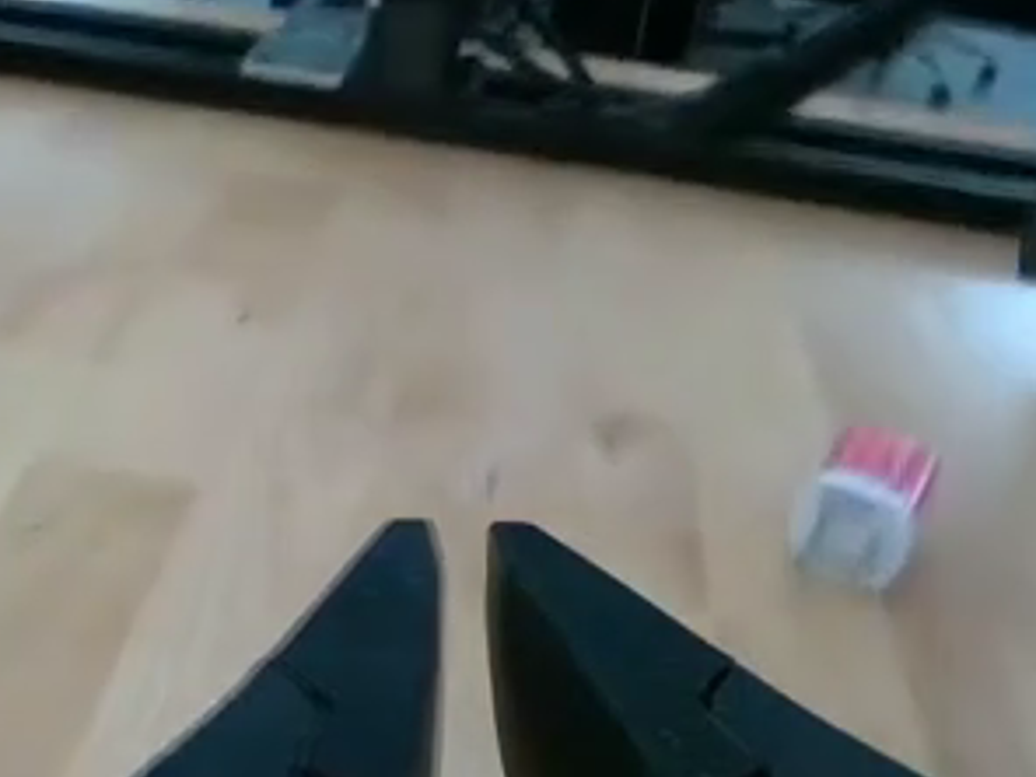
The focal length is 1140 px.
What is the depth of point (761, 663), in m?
0.275
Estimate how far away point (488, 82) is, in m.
0.553
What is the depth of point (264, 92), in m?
0.543
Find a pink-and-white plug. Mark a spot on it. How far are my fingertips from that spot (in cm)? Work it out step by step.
Where the fingertips would meet: pixel (457, 561), depth ≈ 11.0 cm
Pink-and-white plug: pixel (866, 509), depth ≈ 29.1 cm
Ahead = object depth - fingertip depth = 29.1 - 11.0 = 18.1 cm
Right of the fingertips ≈ 12.2 cm
Down from the fingertips ≈ 1.9 cm
Straight-line distance = √(ahead² + right² + down²) = √(18.1² + 12.2² + 1.9²) = 21.9 cm
